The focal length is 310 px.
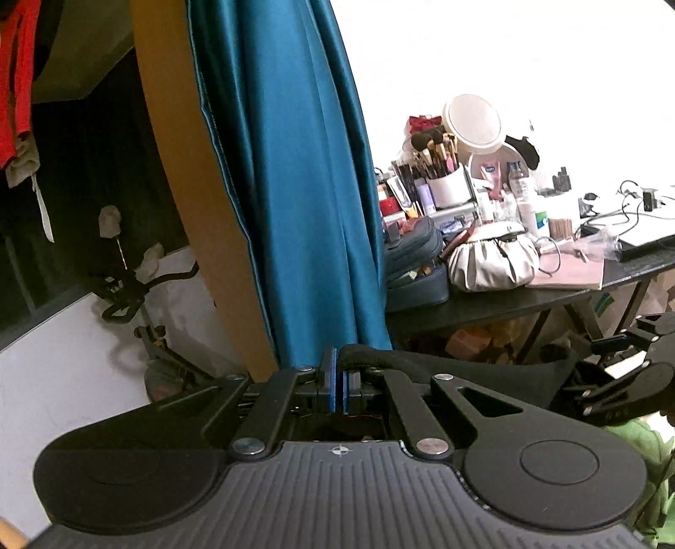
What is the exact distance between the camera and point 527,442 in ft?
0.178

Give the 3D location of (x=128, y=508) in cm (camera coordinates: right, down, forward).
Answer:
(-3.6, 3.9, 3.4)

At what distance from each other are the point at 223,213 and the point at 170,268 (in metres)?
1.087

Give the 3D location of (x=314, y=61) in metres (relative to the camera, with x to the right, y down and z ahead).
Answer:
(-0.040, -0.357, 0.426)

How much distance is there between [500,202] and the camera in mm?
802

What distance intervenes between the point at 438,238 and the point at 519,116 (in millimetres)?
624

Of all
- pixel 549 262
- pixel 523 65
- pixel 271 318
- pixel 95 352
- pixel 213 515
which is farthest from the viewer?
pixel 95 352

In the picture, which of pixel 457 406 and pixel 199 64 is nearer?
pixel 457 406

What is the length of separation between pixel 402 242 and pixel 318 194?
10.75 inches

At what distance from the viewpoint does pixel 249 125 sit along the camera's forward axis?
0.400m

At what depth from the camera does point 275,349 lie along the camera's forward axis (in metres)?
0.544

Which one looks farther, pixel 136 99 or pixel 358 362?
pixel 136 99

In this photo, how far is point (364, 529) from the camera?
0.126ft

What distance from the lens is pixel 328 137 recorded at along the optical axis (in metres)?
0.462

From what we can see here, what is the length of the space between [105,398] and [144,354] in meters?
0.359

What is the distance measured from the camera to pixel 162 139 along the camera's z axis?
1.749 ft

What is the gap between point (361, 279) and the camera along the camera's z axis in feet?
1.805

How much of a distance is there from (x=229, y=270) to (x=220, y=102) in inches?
12.46

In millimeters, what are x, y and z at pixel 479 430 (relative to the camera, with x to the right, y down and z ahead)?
(32, 35, 62)

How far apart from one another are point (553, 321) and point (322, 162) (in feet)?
3.411

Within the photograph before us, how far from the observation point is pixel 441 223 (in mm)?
782

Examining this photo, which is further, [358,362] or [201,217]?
[201,217]

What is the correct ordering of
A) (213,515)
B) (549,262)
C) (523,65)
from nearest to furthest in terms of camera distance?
(213,515), (549,262), (523,65)
